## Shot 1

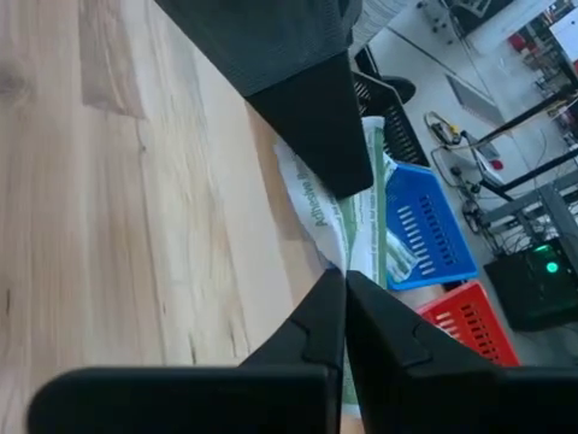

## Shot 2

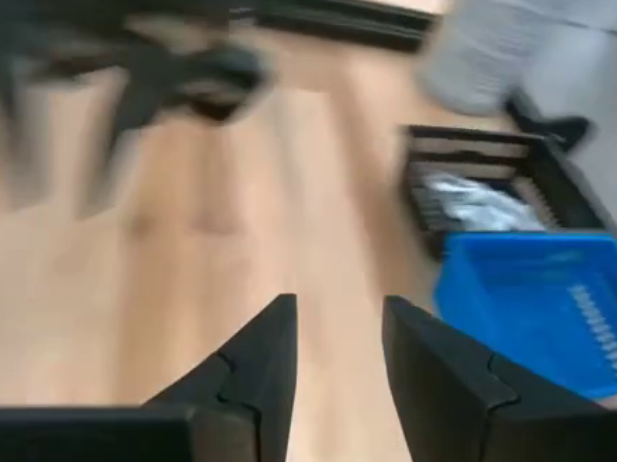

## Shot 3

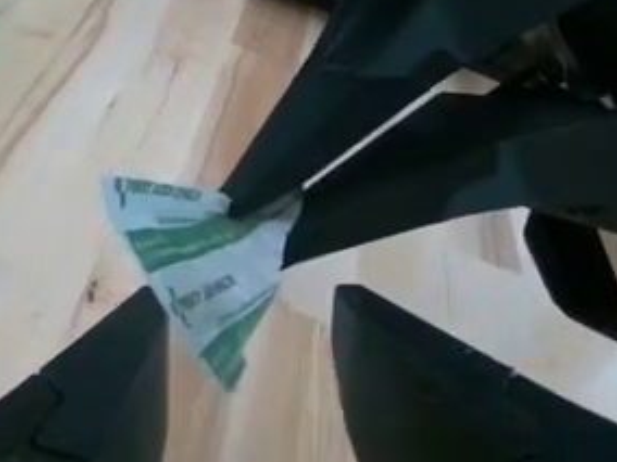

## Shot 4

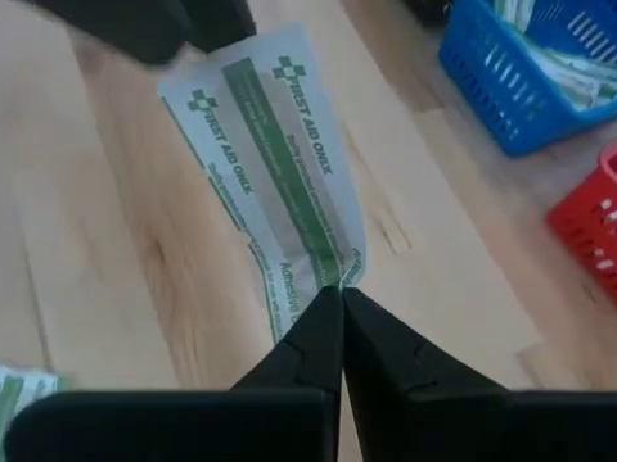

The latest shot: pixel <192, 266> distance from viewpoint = 19 centimeters
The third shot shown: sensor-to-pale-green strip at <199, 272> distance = 12 centimeters
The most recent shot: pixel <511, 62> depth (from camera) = 23 centimeters
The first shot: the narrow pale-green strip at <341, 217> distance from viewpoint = 11 centimeters
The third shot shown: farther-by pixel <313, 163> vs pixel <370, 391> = 5 centimeters
